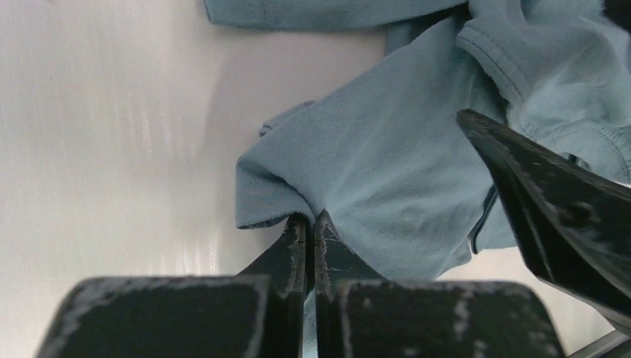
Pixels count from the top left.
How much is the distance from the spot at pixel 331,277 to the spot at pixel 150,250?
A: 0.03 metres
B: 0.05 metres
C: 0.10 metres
C

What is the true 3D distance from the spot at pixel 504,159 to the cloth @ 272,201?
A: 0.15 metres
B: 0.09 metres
B

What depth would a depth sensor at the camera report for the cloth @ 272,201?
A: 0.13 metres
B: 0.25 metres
A

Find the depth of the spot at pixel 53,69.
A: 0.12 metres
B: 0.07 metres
A

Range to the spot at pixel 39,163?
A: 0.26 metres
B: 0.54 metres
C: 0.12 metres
C

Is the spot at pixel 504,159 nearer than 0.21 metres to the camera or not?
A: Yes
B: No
A

